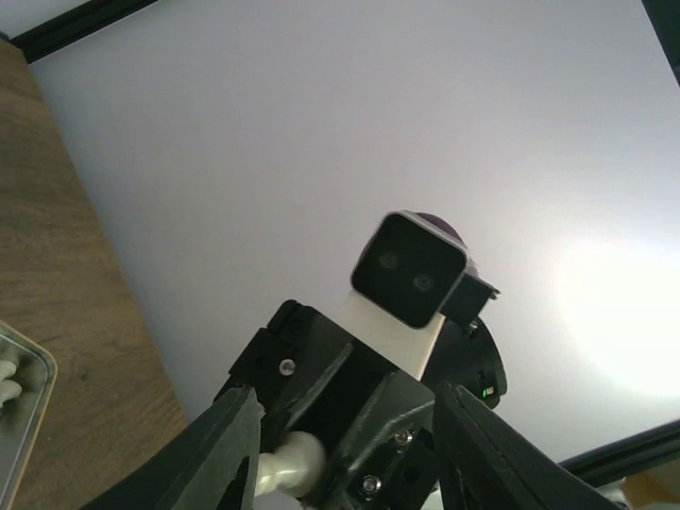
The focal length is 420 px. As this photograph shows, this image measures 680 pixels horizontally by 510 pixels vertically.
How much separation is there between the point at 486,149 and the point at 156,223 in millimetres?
569

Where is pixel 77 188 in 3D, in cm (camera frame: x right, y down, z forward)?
(-41.3, -10.8, 63.7)

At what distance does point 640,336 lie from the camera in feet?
2.23

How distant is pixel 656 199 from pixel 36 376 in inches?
34.59

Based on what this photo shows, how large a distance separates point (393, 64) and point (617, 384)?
2.133 ft

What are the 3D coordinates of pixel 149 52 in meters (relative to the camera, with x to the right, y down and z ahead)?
(-0.332, -0.351, 0.702)

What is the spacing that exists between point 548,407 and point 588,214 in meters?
0.33

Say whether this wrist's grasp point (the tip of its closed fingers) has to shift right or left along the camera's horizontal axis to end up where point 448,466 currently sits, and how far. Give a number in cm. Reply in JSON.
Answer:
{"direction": "right", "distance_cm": 2.1}

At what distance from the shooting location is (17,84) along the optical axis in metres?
0.61

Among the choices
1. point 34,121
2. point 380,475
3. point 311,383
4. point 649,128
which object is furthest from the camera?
point 649,128

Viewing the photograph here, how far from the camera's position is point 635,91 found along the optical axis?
670 millimetres

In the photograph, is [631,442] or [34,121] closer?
[34,121]

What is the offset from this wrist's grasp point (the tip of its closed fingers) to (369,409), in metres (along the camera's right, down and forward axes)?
(0.007, 0.013, 0.038)

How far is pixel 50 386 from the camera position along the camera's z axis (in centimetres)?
38.5

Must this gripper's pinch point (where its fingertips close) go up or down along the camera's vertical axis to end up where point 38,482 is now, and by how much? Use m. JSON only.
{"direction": "down", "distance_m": 0.180}

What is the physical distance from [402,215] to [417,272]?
0.03 meters

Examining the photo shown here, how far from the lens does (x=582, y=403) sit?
692mm

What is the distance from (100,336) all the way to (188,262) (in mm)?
194

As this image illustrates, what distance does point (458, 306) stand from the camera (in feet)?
0.63

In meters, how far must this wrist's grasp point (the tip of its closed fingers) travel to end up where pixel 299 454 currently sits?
0.02

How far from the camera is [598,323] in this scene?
26.95 inches

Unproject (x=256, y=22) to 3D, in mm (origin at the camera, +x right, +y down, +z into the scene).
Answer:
(-147, -396, 693)

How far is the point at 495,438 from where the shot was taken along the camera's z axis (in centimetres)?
6.6

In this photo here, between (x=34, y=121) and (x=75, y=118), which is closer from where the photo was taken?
(x=34, y=121)

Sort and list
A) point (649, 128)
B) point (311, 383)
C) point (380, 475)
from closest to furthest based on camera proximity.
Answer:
point (311, 383), point (380, 475), point (649, 128)

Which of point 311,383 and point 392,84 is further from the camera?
point 392,84

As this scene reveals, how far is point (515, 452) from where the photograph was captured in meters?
0.06
